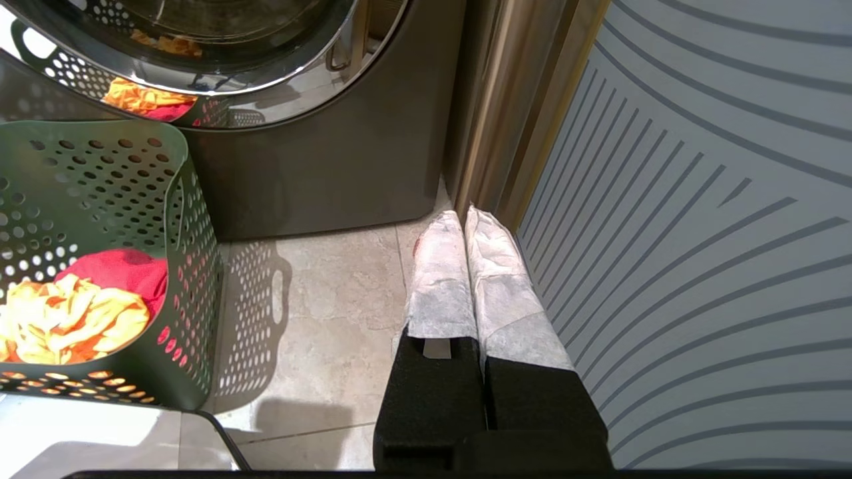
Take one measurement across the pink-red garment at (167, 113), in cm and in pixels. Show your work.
Physical span ≈ 5.9 cm
Edge pixels: (146, 116), (187, 111)
Span in pixels = √((187 − 146)² + (116 − 111)²) = 41 px
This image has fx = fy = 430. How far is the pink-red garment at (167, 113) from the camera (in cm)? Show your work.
Depth = focal length × physical span ÷ span in pixels = 430 × 5.9 ÷ 41 = 61.9 cm
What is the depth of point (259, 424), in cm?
67.9
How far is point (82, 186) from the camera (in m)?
0.676
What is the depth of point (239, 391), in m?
0.706
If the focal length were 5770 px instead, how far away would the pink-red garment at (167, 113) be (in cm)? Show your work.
Depth = focal length × physical span ÷ span in pixels = 5770 × 5.9 ÷ 41 = 830.3 cm
